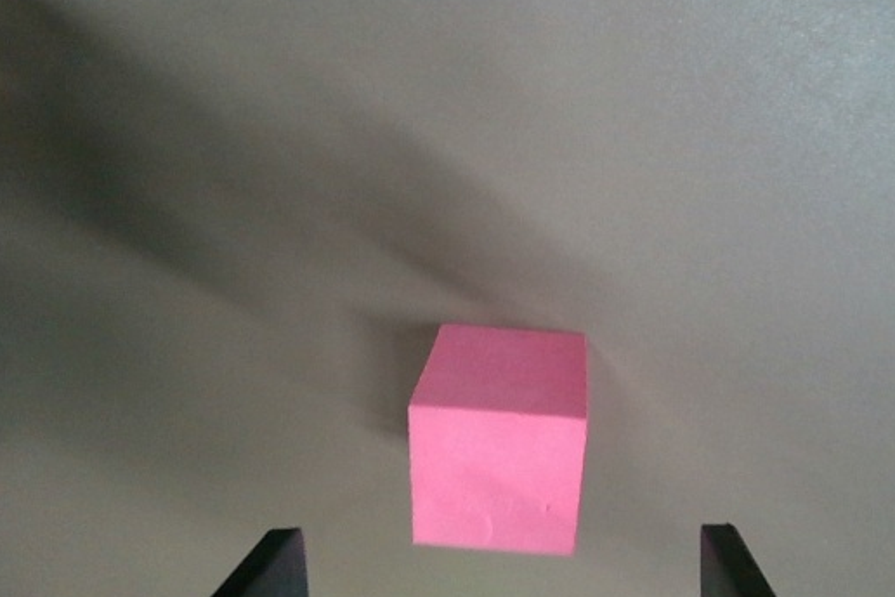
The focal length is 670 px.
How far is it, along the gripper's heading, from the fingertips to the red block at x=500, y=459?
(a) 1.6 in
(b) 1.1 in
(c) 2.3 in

(c)

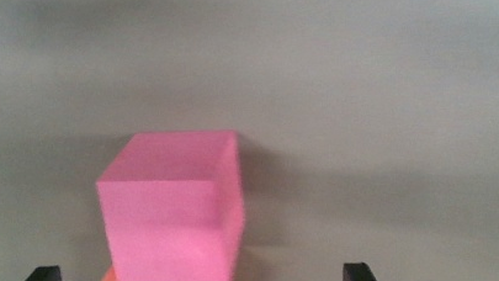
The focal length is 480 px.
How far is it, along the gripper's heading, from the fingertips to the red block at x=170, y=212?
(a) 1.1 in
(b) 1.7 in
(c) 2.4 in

(c)

